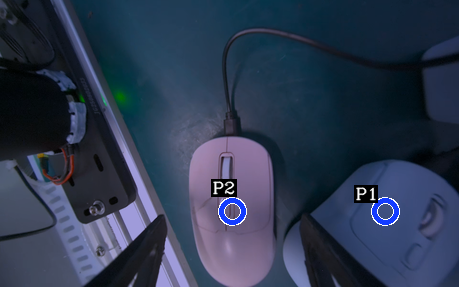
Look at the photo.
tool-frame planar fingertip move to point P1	Right by 3 inches, then up by 1 inch.
